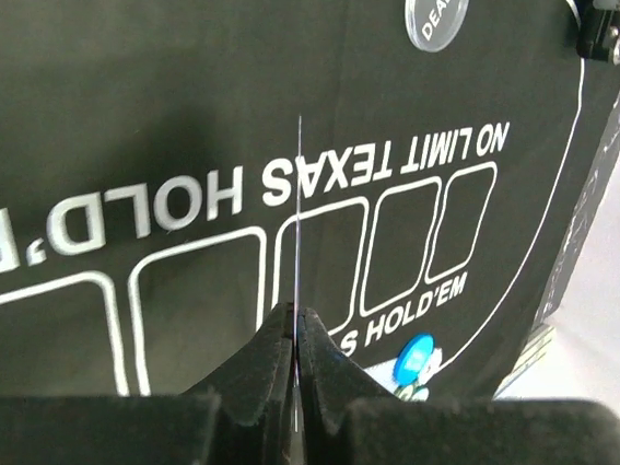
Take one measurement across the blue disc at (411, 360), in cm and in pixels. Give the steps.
Actual size ≈ 5.0 cm
Opposite edges: (397, 382), (429, 335)
Size in pixels = √((429 - 397)² + (382 - 335)²) = 57 px
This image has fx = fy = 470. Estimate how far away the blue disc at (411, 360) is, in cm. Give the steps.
Distance from the camera = focal length × actual size / size in pixels = 470 × 5.0 / 57 = 41.2 cm
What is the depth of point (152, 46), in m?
0.163
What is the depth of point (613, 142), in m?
0.586
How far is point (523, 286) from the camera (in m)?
0.562
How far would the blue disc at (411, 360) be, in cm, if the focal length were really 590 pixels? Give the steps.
Distance from the camera = focal length × actual size / size in pixels = 590 × 5.0 / 57 = 51.8 cm
